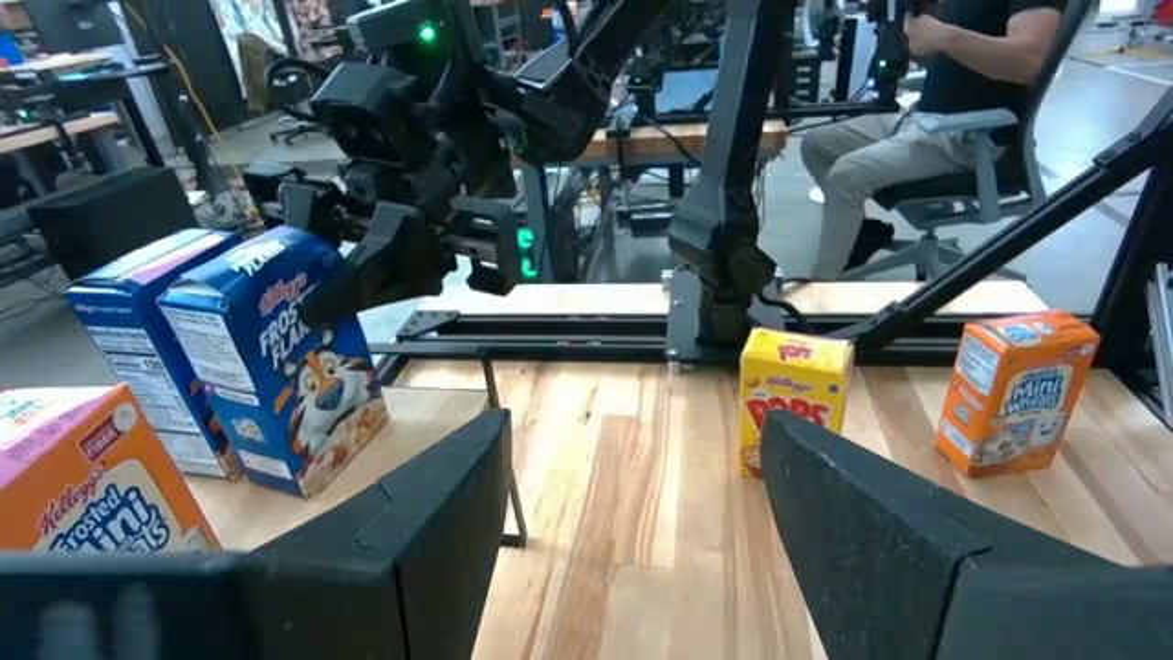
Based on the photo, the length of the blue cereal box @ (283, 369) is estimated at 5.1 in.
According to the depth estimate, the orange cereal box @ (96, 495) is 7.4 in from the camera.
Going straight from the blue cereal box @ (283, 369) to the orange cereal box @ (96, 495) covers 4.2 in.
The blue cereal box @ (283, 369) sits 11.3 in from the camera.
